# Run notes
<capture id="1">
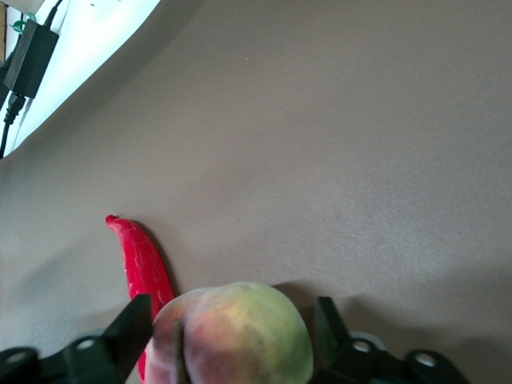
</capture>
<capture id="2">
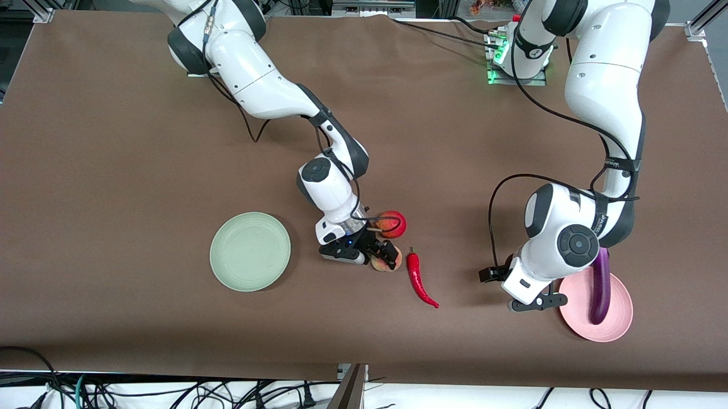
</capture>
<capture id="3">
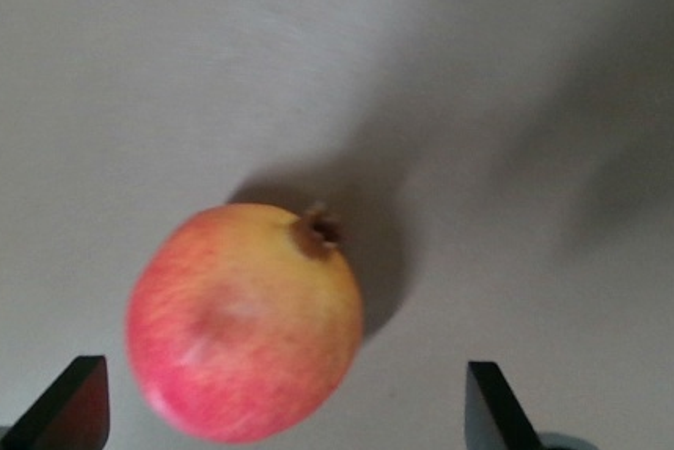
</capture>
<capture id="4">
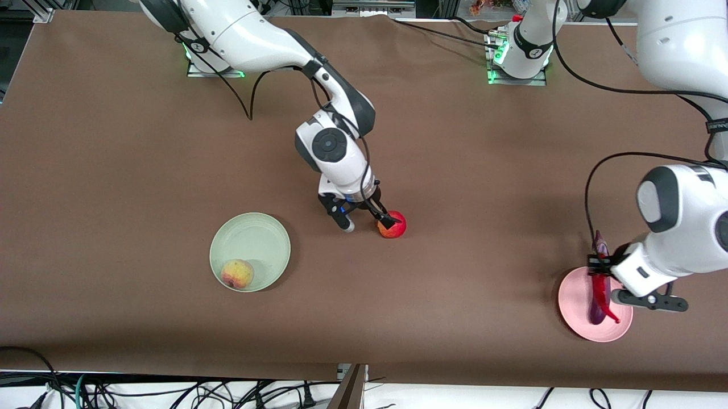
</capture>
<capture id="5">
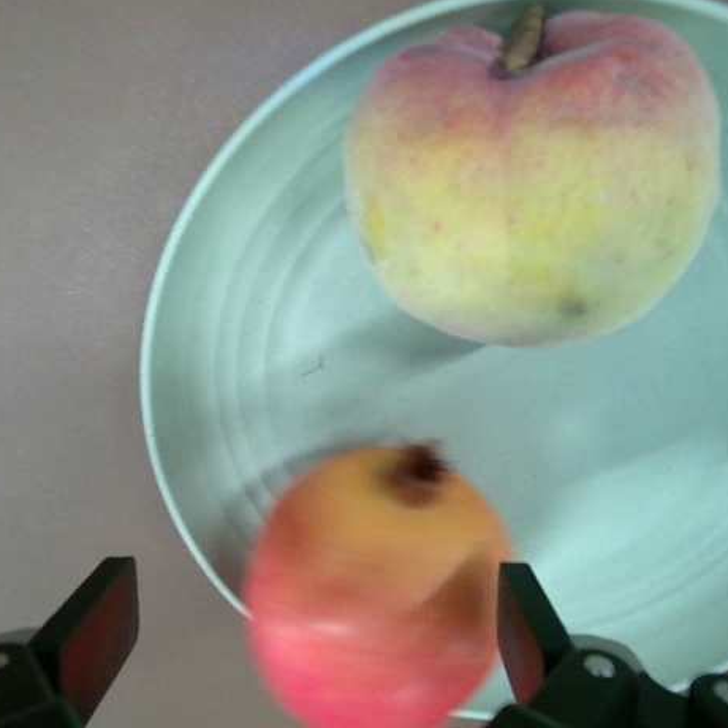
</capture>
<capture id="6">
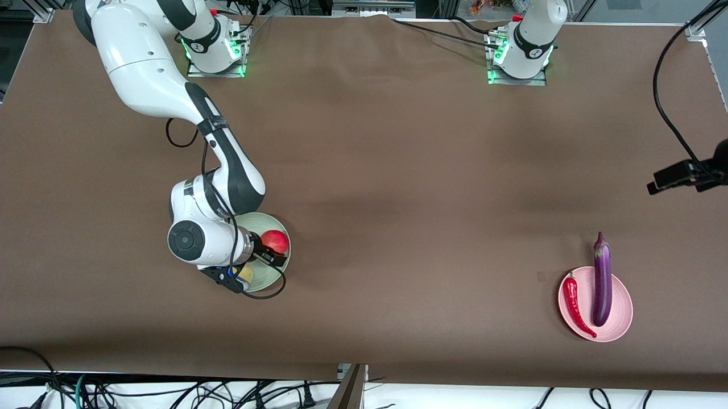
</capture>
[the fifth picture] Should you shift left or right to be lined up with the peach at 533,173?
Right

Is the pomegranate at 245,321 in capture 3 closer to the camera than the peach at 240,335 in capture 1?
Nope

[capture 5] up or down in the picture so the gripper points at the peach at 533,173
Up

